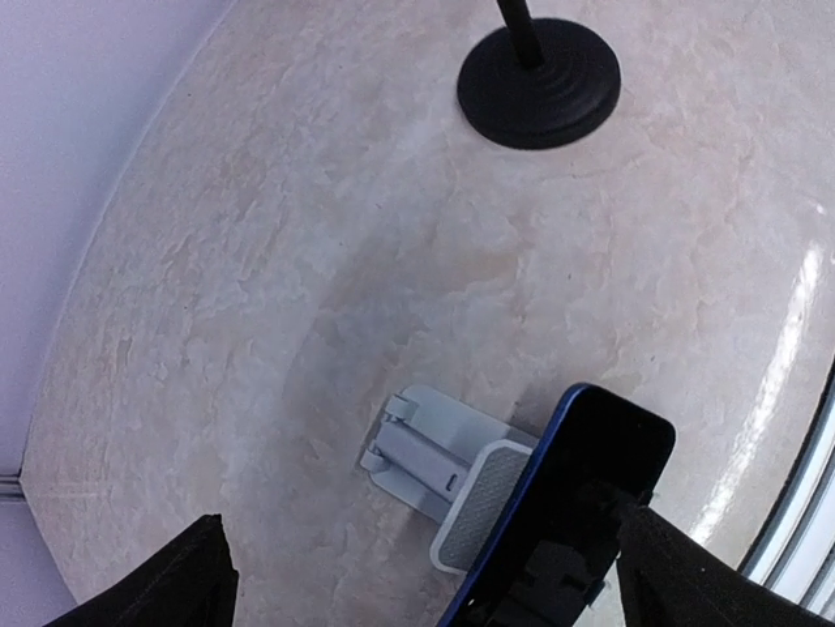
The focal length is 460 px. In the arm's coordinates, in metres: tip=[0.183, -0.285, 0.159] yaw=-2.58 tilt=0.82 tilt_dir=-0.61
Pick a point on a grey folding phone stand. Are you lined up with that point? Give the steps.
Grey folding phone stand: pixel (450, 460)
Going straight down, the gripper lands at: (512, 494)
Error right in the image ~ -0.034 m
Error up in the image ~ 0.014 m
Image right, in the arm's axes = (cos(yaw), sin(yaw)) = (cos(-2.58), sin(-2.58)) = (-0.846, -0.533)
Image up, in the arm's axes = (-sin(yaw), cos(yaw)) = (0.533, -0.846)
Move = error right * image right + error up * image up = -0.034 * (-0.846, -0.533) + 0.014 * (0.533, -0.846) = (0.036, 0.006) m
Target = tip + move = (0.183, -0.285) + (0.036, 0.006) = (0.219, -0.279) m
Length of the move = sqrt(0.036**2 + 0.006**2) = 0.036 m
Lined up (within 0.02 m)? 0.036 >= 0.02, so no
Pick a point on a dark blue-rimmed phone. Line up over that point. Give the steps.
Dark blue-rimmed phone: pixel (598, 460)
Going straight down, the gripper lands at: (512, 494)
Error right in the image ~ 0.035 m
Error up in the image ~ 0.011 m
Image right, in the arm's axes = (cos(yaw), sin(yaw)) = (cos(-2.58), sin(-2.58)) = (-0.846, -0.533)
Image up, in the arm's axes = (-sin(yaw), cos(yaw)) = (0.533, -0.846)
Move = error right * image right + error up * image up = 0.035 * (-0.846, -0.533) + 0.011 * (0.533, -0.846) = (-0.024, -0.028) m
Target = tip + move = (0.183, -0.285) + (-0.024, -0.028) = (0.159, -0.313) m
Length of the move = sqrt((-0.024)**2 + (-0.028)**2) = 0.037 m
Already lined up (within 0.02 m)? 0.037 >= 0.02, so no
